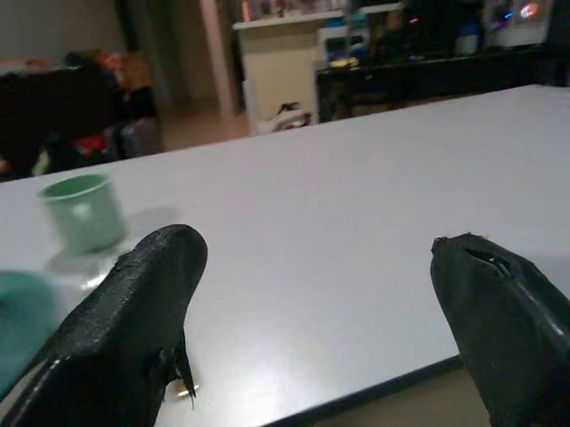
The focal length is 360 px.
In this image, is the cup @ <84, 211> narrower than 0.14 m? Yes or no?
Yes.

